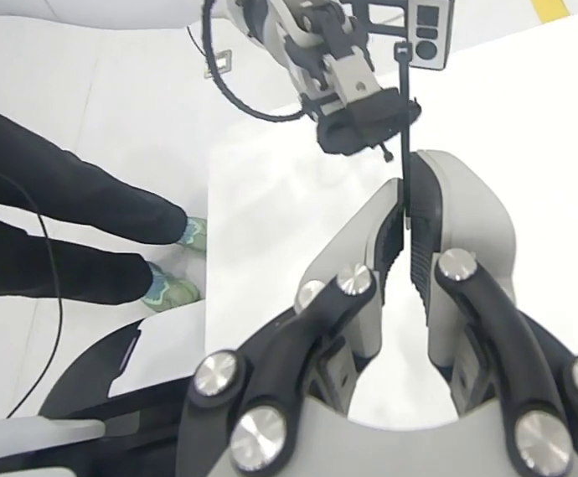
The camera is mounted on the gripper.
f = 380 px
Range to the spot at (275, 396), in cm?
About 7.0 cm from the camera.
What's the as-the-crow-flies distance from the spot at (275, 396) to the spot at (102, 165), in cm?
Just about 188.1 cm.
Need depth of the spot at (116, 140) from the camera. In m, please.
That's 1.785 m.
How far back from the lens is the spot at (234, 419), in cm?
The camera is 7.6 cm from the spot at (234, 419).
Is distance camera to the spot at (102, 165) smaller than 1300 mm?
no
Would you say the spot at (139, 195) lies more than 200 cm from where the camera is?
no
